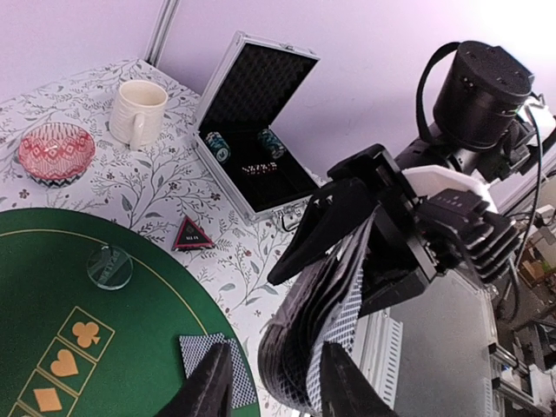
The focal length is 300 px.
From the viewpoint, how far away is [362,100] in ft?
2.097

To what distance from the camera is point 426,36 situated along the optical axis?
0.509m

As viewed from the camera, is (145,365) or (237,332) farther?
(237,332)

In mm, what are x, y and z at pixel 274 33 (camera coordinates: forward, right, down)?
(616, -1, -402)

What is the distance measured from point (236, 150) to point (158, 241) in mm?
268

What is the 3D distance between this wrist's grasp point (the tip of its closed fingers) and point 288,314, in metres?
0.024

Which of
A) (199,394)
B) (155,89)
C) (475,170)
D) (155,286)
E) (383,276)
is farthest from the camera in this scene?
(155,89)

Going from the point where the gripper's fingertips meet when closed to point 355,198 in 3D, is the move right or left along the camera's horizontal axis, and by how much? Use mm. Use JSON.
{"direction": "right", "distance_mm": 44}

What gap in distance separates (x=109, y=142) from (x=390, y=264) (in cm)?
47.8

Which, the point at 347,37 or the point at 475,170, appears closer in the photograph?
the point at 475,170

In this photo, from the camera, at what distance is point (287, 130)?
0.746m

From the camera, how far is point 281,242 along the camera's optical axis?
50.7 centimetres

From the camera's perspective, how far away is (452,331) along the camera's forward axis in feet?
1.884

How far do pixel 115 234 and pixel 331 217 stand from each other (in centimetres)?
31.9

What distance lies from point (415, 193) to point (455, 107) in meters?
0.065

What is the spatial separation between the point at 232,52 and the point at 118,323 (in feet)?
1.365

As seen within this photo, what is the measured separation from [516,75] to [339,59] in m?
0.530

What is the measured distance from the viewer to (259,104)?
595 mm

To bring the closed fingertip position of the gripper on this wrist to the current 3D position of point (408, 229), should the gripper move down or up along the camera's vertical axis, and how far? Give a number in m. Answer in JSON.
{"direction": "up", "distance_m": 0.037}

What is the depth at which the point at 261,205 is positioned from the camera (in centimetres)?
49.3

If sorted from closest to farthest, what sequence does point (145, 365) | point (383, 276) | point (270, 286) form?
1. point (383, 276)
2. point (145, 365)
3. point (270, 286)

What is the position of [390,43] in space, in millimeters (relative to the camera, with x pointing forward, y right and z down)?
(547, 250, -350)

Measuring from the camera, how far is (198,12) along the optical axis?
2.086 ft

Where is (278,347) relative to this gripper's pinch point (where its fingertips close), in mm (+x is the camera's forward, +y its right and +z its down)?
(9, 1, 2)

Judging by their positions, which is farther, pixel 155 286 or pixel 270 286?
pixel 270 286

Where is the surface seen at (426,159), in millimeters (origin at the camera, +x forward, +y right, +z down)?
(192, 108, -33)

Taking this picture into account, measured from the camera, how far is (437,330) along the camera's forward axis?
0.552m
